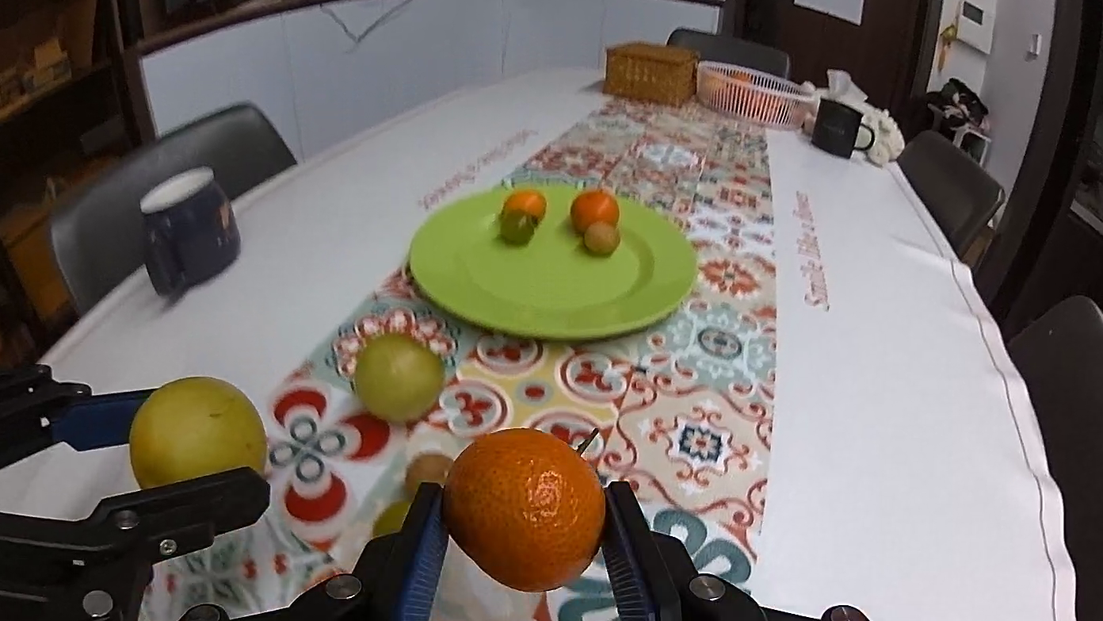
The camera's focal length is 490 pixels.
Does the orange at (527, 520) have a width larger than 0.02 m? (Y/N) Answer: Y
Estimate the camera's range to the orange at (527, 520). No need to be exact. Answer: 0.10 m
